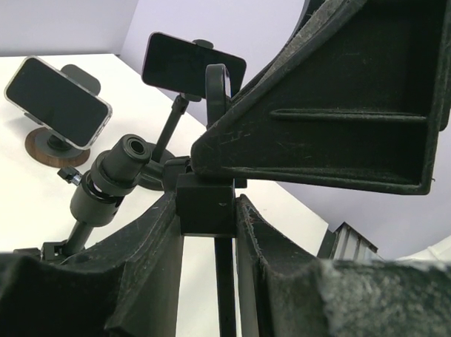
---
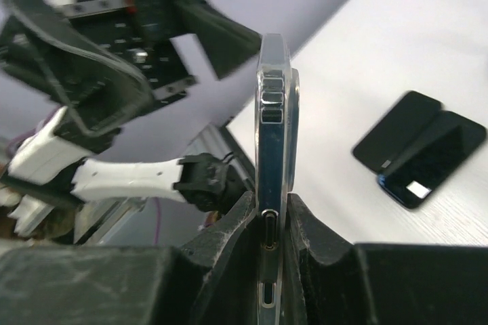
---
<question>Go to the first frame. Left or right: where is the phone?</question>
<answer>Left.</answer>
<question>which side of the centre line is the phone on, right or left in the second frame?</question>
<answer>Right.</answer>
